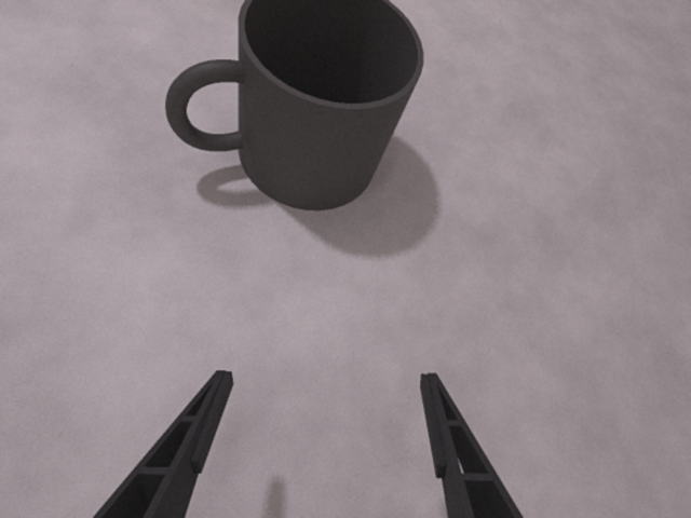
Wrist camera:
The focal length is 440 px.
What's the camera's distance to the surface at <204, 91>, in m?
0.284 m, roughly.
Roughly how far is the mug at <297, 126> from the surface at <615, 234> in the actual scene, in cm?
About 24.5 cm, straight-line.
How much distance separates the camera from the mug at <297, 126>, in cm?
The mug at <297, 126> sits about 20.1 cm away.
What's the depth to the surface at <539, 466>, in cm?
Somewhere near 22.9 cm.
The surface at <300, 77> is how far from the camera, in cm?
27.8 cm or so.
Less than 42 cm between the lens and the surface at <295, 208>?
Yes
